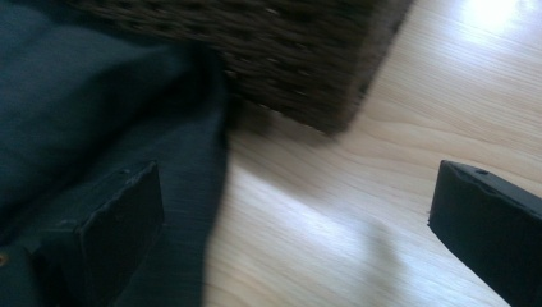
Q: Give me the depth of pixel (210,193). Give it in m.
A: 0.125 metres
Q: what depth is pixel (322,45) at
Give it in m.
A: 0.098 metres
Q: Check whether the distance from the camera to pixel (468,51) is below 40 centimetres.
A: yep
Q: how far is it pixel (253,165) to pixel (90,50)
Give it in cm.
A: 9.4 centimetres
